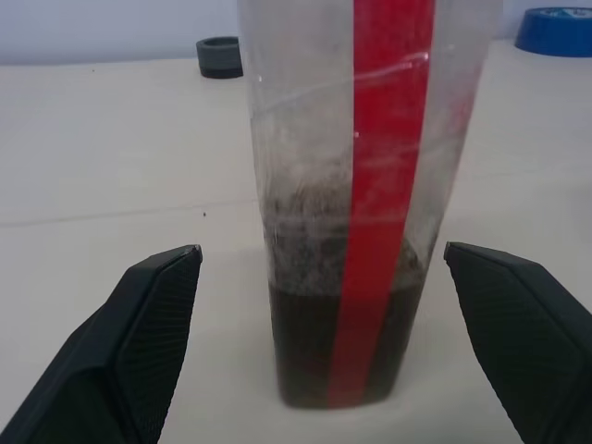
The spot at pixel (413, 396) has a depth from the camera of 12.9 centimetres.
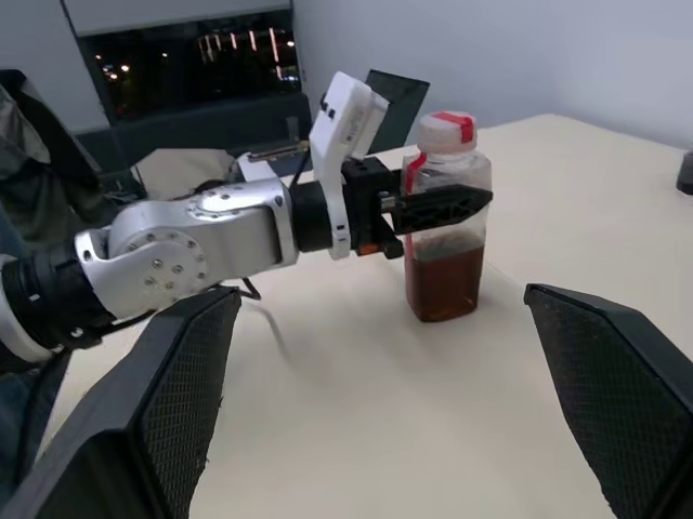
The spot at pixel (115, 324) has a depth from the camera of 26.5 centimetres.
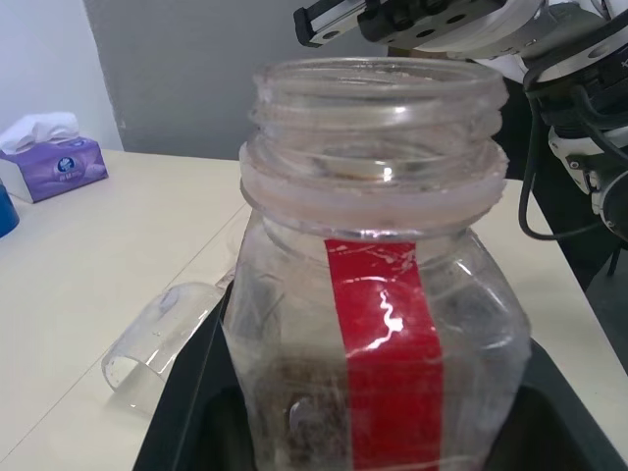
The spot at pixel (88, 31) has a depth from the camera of 73.2 centimetres.
